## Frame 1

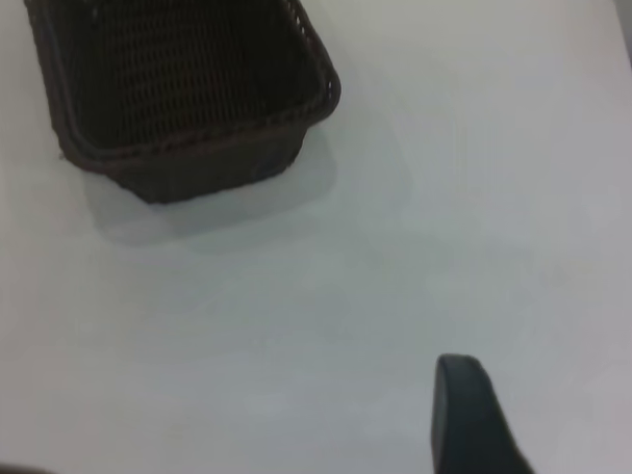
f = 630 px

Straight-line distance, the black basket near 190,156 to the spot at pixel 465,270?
0.238 m
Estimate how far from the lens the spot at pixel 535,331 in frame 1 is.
0.486 m
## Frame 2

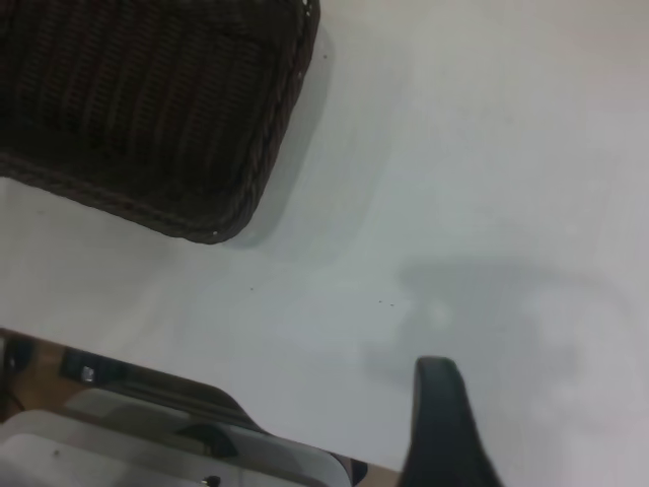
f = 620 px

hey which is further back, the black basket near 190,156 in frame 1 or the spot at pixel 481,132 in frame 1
the spot at pixel 481,132 in frame 1
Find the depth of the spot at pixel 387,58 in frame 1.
0.625 m
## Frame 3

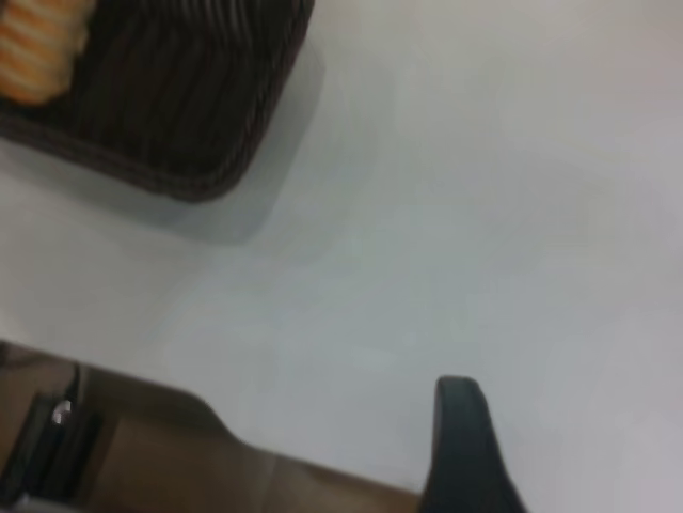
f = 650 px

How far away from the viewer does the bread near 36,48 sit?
0.507 m
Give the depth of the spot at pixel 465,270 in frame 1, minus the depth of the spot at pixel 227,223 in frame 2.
0.095 m
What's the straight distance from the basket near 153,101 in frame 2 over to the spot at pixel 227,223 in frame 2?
0.160 m
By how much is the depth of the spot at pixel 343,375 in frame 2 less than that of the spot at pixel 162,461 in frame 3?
0.891 m
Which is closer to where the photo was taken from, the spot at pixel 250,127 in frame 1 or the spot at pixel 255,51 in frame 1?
the spot at pixel 250,127 in frame 1
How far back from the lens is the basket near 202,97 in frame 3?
0.548 m
